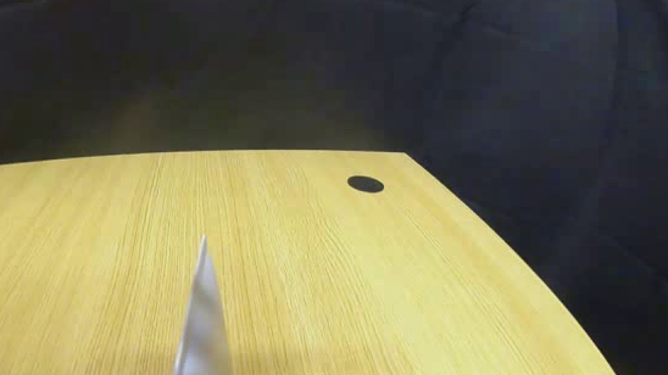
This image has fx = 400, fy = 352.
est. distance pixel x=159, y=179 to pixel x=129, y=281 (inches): 9.5
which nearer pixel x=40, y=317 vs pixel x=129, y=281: pixel x=40, y=317
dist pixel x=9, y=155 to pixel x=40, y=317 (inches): 16.6
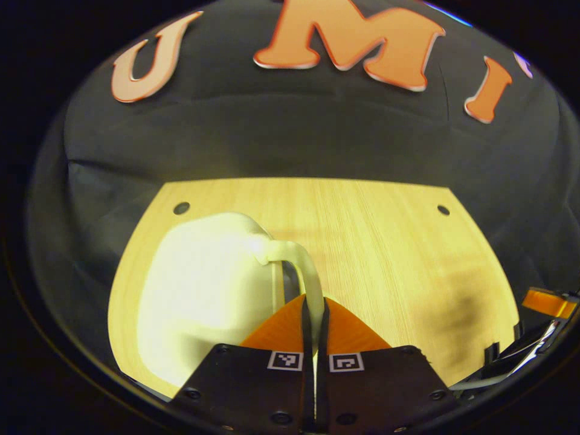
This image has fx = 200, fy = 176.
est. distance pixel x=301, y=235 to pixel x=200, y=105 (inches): 17.4
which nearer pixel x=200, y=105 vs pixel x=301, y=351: pixel x=301, y=351
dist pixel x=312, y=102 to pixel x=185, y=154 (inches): 15.4
